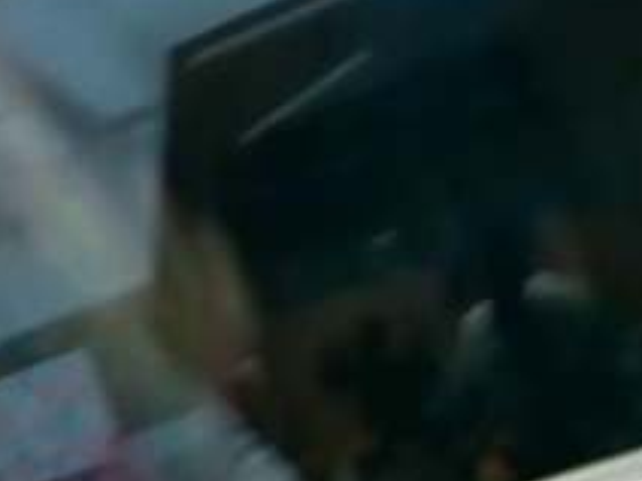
At what distance from the camera does point (195, 279) appear?

Close to 81 cm.

the depth at point (579, 137)?

Estimated at 81 cm.

How much is the distance from point (579, 137) to point (373, 249)?

That's roughly 17 cm.

please estimate depth for point (334, 19)

Depth: 83 cm.

Can you tell how far point (373, 249) is from the camera?

Depth: 80 cm.

Please give distance of point (122, 131) from point (334, 19).

approx 19 cm

